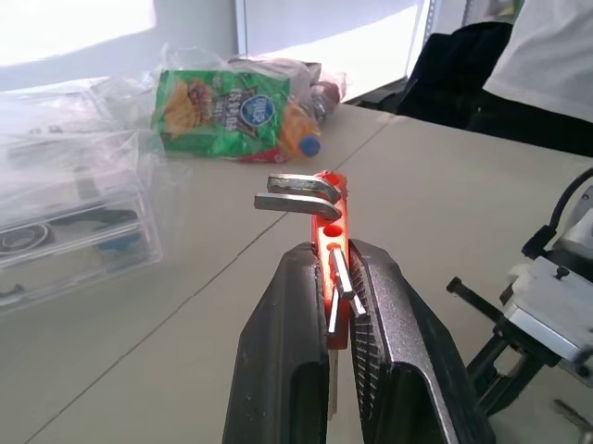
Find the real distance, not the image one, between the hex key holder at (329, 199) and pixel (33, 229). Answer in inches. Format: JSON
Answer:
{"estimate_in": 12.0}
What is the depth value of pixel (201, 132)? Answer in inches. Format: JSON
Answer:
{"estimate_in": 20.6}
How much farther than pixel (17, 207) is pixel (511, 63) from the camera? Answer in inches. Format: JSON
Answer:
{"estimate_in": 15.6}
